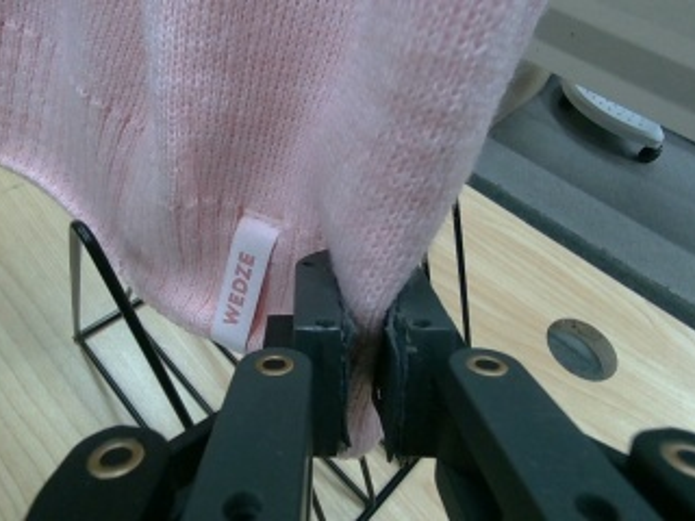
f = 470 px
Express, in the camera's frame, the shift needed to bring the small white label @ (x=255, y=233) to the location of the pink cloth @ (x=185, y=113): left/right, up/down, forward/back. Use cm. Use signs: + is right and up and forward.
-1.3, 2.6, -2.2
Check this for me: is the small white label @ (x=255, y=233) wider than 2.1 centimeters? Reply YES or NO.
NO
